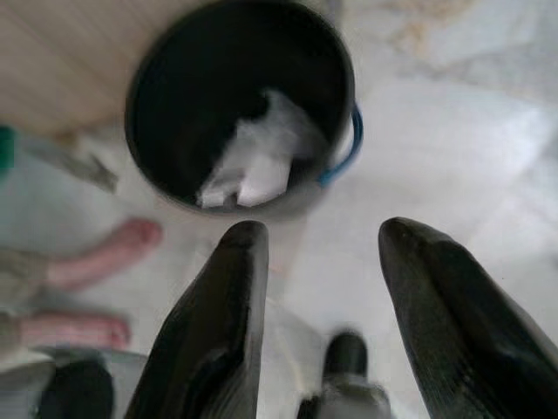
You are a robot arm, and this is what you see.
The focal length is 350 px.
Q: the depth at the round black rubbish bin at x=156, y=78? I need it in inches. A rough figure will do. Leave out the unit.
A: 18
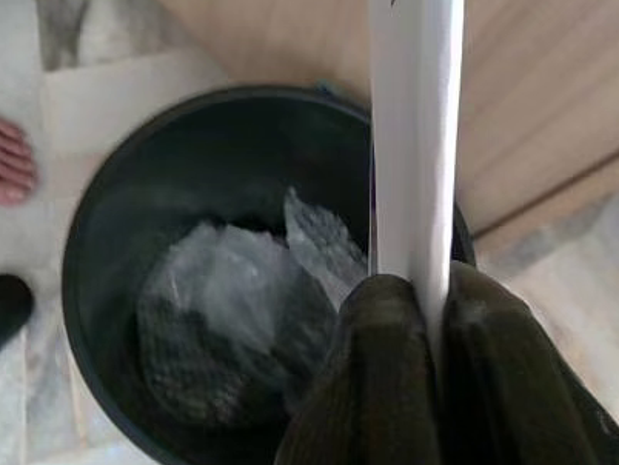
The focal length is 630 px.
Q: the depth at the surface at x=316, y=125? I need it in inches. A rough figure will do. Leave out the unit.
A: 18
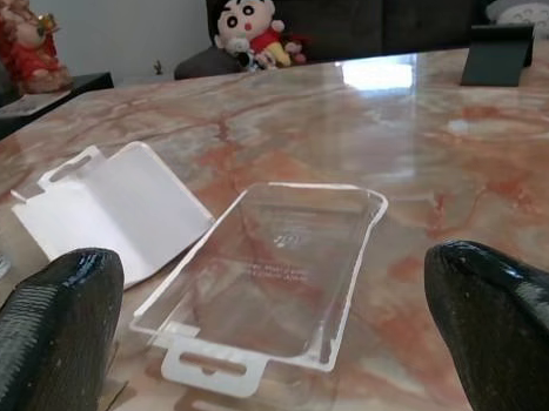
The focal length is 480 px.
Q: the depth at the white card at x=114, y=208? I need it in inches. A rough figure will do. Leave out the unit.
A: 12
